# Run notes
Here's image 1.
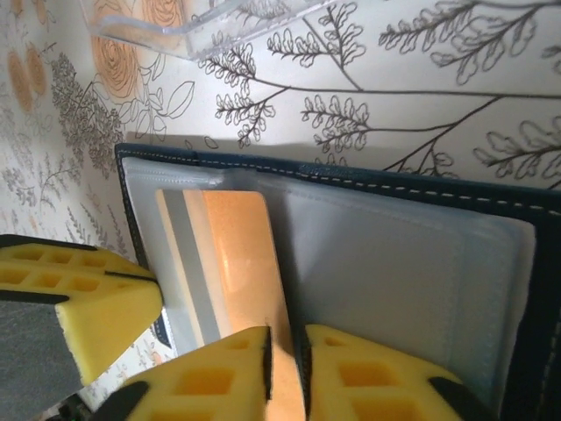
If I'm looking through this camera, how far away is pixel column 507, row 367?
6.2 cm
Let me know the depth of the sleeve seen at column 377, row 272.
7.4 cm
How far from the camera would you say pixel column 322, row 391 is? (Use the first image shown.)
6.1 cm
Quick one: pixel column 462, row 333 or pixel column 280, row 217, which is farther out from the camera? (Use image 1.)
Pixel column 280, row 217
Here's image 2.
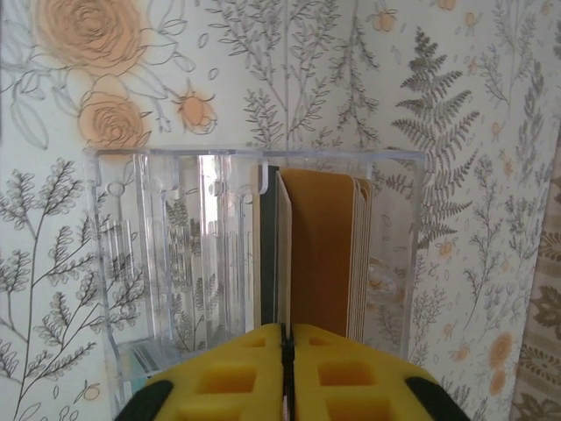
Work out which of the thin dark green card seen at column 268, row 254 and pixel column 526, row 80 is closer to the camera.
The thin dark green card seen at column 268, row 254
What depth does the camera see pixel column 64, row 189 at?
15.0 cm
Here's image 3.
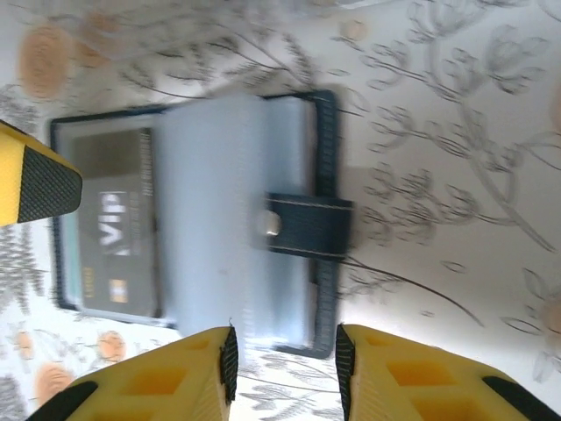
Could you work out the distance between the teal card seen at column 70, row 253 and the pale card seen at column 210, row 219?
8.9 cm
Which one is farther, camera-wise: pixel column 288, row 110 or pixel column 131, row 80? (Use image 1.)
Pixel column 131, row 80
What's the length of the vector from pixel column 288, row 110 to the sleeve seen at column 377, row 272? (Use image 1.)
4.7 cm
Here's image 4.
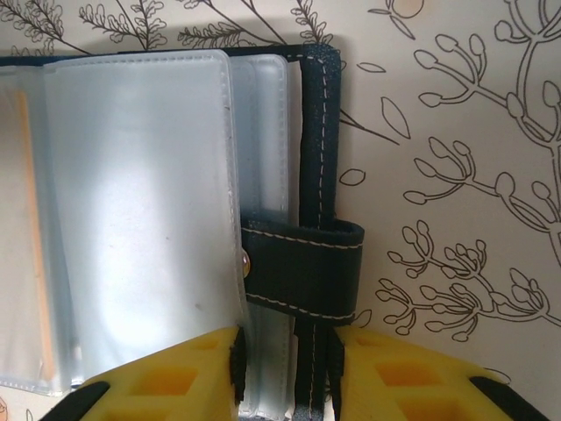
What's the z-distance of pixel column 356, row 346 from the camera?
7.5 cm
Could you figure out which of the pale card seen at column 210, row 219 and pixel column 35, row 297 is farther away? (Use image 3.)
Pixel column 35, row 297
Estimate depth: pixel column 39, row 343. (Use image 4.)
10.1 cm
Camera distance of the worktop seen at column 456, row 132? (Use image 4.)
7.9 cm
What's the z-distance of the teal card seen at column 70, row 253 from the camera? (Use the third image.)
17.4 cm
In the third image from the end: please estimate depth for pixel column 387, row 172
23.5 cm
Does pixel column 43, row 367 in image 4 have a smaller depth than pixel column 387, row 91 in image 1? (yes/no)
No
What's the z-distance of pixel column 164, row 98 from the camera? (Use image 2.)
16.2 cm
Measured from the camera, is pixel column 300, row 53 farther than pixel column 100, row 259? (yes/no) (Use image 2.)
Yes
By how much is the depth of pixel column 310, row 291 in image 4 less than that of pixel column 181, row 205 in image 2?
9.8 cm
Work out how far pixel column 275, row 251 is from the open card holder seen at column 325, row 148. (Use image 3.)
4.3 cm
